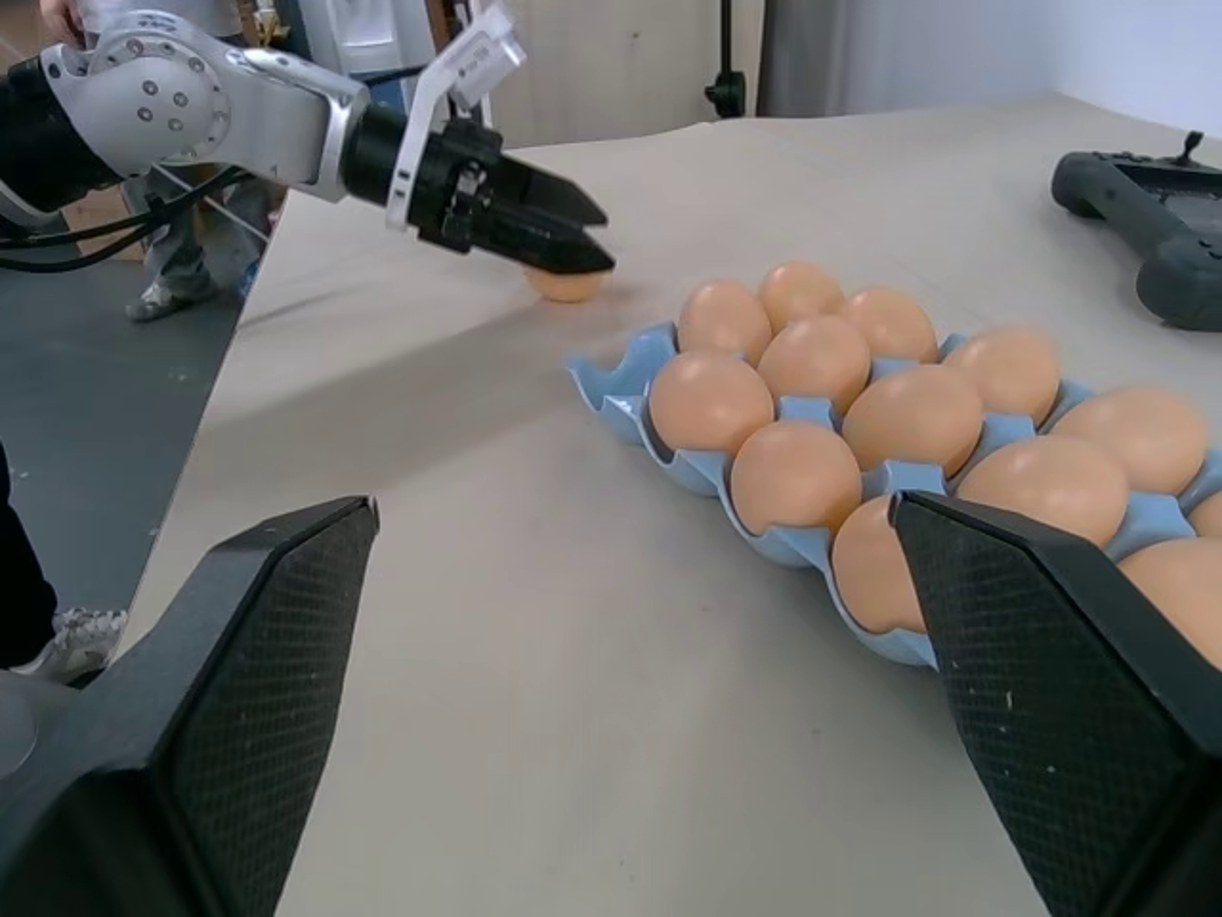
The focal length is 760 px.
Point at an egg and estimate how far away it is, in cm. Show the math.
Position in the image: (795, 476)
Opposite edges: (729, 478), (857, 472)
Size in the image = √((857 − 729)² + (478 − 472)²) = 128 px
Actual size ≈ 4.0 cm
Depth = focal length × actual size ÷ size in the image = 760 × 4.0 ÷ 128 = 23.8 cm
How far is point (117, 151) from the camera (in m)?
0.336
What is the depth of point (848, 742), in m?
0.206
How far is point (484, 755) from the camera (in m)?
0.211
